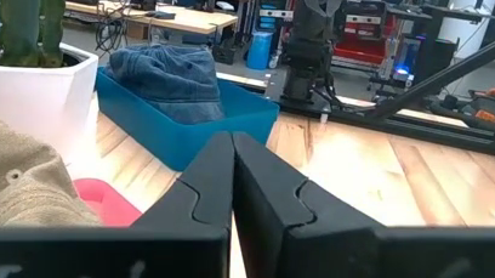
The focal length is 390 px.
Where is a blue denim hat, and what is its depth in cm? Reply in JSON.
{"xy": [166, 73], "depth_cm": 58.8}
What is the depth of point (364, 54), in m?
4.597
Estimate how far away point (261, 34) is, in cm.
453.2
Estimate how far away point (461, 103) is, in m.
2.419
